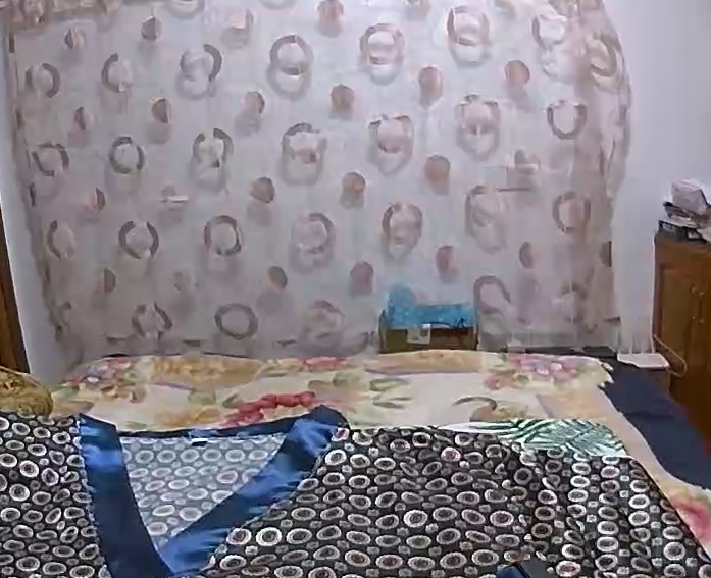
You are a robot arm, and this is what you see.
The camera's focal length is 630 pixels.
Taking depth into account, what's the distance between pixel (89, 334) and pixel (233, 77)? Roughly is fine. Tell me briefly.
111 centimeters
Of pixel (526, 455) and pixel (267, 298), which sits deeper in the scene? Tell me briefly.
Pixel (267, 298), I'd say.
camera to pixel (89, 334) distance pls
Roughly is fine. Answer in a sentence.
It's 228 centimeters away.
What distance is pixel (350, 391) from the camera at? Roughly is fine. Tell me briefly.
Looks like 137 centimeters.
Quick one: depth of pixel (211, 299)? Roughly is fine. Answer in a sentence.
Its depth is about 223 centimeters.
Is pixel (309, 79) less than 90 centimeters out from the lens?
No
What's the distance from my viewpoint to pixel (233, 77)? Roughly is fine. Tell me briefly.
210 centimeters or so.
